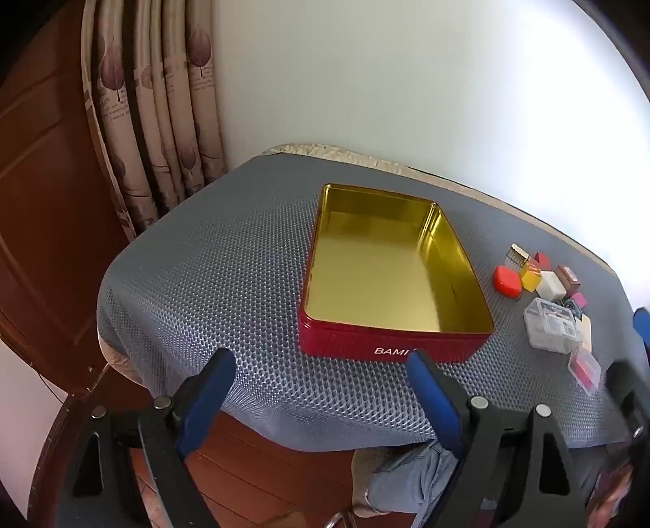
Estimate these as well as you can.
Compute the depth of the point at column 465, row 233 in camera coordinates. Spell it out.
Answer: forty centimetres
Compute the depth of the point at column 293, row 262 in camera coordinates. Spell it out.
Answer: thirty-one centimetres
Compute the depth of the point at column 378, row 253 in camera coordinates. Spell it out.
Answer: thirty-two centimetres
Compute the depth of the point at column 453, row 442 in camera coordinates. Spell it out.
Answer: six centimetres
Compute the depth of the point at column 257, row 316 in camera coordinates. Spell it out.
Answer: twenty-six centimetres
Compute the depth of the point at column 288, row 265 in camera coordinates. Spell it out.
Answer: thirty-one centimetres
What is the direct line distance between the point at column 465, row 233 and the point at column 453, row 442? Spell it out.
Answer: forty-three centimetres
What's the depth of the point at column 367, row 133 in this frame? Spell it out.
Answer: fifty-four centimetres
